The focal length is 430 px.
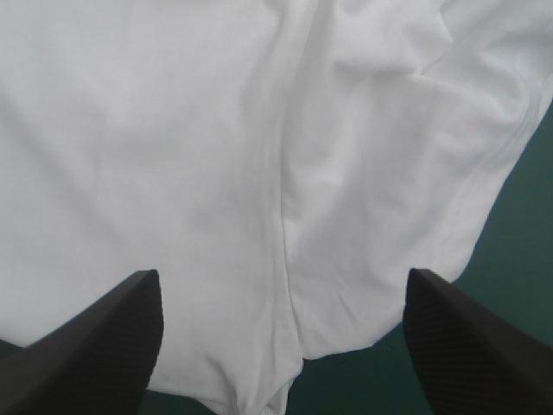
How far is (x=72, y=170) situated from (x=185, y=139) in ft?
0.211

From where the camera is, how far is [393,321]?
20.3 cm

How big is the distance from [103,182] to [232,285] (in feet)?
0.285

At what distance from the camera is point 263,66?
0.206 meters

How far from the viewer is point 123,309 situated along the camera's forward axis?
96 millimetres

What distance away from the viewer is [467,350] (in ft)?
0.283

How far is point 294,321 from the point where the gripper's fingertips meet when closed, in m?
0.109

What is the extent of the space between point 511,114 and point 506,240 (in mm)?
61

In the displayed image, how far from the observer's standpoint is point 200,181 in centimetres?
21.9

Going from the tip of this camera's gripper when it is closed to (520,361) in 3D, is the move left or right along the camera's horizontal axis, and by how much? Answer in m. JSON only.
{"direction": "right", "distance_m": 0.041}

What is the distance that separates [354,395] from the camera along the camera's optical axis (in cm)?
22.5

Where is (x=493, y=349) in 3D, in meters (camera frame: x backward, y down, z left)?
(-0.078, 0.030, -0.040)

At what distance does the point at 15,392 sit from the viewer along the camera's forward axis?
0.065 m

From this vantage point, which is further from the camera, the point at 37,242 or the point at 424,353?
the point at 37,242

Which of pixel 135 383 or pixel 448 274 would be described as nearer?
pixel 135 383

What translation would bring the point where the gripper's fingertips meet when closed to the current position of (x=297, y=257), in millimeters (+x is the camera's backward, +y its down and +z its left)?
(-97, 4, -10)

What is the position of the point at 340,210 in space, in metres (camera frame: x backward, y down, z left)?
(-0.213, 0.012, -0.032)

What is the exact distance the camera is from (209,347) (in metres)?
0.232

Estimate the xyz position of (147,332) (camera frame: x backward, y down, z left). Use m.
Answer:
(-0.110, 0.037, 0.033)

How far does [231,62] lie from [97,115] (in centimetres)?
7.6

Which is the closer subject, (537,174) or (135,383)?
(135,383)

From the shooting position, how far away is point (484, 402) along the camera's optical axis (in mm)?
80

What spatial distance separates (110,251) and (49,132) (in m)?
0.070

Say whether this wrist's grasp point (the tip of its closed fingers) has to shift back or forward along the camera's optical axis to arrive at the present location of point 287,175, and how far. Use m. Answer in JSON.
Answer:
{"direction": "forward", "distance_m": 0.089}
